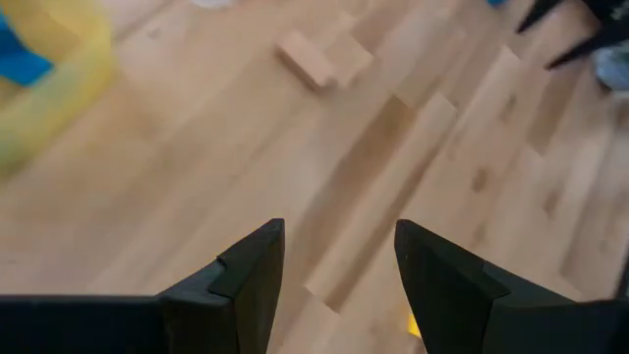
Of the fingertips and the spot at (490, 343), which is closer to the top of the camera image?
the fingertips
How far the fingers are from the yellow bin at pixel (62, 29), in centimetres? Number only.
31.0
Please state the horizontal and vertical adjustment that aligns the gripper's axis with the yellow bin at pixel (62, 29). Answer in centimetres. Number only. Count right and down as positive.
-22.5, -8.4
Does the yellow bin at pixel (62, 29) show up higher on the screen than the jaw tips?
yes
